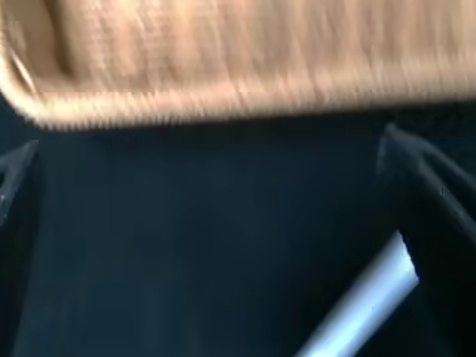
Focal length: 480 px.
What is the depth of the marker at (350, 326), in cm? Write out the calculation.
Physical size ≈ 2.8 cm
Opposite edges: (331, 311), (367, 340)
Apparent size = √((367 - 331)² + (340 - 311)²) = 46 px
Depth = focal length × physical size / apparent size = 480 × 2.8 / 46 = 29.2 cm
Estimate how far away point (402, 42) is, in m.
0.246
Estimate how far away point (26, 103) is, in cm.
19.9
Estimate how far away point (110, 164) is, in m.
0.276
